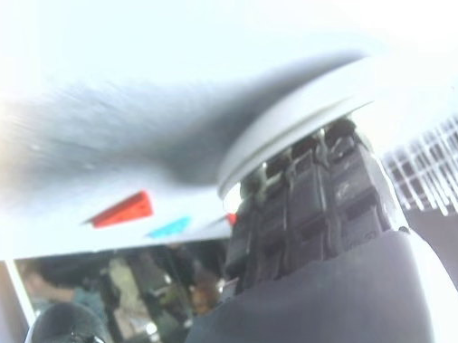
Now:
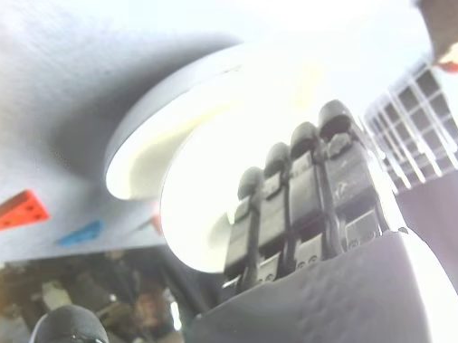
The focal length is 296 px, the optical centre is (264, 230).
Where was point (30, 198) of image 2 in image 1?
[144, 198]
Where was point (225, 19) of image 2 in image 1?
[361, 32]
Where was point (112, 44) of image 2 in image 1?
[254, 62]
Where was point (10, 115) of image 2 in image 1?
[152, 127]
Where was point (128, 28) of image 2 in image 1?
[273, 46]
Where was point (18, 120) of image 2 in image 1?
[156, 132]
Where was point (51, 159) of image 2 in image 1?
[170, 165]
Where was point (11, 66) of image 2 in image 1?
[167, 84]
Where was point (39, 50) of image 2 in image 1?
[193, 69]
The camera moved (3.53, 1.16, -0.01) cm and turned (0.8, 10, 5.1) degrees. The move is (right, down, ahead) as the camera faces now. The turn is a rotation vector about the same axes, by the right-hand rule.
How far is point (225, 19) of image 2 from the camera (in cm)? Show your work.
In image 1: (361, 32)
Lens distortion: small
Corrected for the turn = (361, 32) rotated by (-0.8, -10, -5.1) degrees = (289, 39)
Shift in x = 289 − 225 = 64 px
Pixels from centre = 289 − 264 = 25 px
Depth = (focal length × move right − pixels from centre × move ahead) ÷ shift = (296 × 3.53 − 25 × (-0.01)) ÷ 64 = (1044.88 − (-0.25)) ÷ 64 = 1045.13 ÷ 64 = 16.3 cm
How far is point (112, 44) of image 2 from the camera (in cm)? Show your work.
In image 1: (254, 62)
Lens distortion: small
Corrected for the turn = (254, 62) rotated by (-0.8, -10, -5.1) degrees = (187, 67)
Shift in x = 187 − 112 = 75 px
Pixels from centre = 187 − 264 = -77 px
Depth = (focal length × move right − pixels from centre × move ahead) ÷ shift = (296 × 3.53 − (-77) × (-0.01)) ÷ 75 = (1044.88 − 0.77) ÷ 75 = 1044.11 ÷ 75 = 13.9 cm
